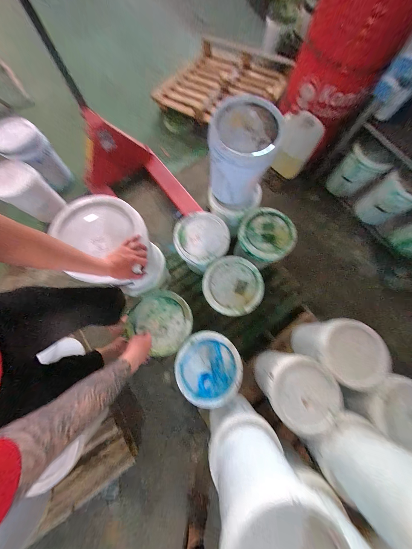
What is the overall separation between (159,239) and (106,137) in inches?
36.90

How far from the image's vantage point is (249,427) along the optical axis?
74.8 cm

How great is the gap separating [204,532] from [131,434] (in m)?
0.623

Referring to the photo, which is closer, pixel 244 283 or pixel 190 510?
pixel 244 283

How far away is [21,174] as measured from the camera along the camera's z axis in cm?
130.4

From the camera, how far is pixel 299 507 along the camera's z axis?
445 millimetres

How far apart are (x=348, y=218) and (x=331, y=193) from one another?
27.1 cm

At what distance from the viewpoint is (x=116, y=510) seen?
106.1 centimetres

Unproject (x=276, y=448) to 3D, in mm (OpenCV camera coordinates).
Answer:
(265, 652, 653)

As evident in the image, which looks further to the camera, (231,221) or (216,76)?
(216,76)

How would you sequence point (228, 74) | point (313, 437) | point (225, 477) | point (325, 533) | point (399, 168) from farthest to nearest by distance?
point (228, 74) > point (399, 168) > point (313, 437) > point (225, 477) > point (325, 533)

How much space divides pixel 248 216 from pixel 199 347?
77.2 centimetres

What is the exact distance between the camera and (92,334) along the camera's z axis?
1.146 meters

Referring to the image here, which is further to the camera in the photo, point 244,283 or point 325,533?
point 244,283

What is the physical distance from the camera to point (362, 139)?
1.211m

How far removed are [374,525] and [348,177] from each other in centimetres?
188.0

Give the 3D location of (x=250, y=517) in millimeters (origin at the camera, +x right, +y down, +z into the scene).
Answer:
(119, 647, 462)

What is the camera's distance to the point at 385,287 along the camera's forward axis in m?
1.519

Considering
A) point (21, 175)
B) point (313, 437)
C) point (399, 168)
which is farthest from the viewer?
point (21, 175)

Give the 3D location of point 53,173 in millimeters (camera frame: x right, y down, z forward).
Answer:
(-1347, -894, 1534)

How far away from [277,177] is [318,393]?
66.77 inches

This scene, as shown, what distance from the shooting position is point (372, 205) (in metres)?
1.403

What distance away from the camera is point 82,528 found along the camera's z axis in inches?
40.00
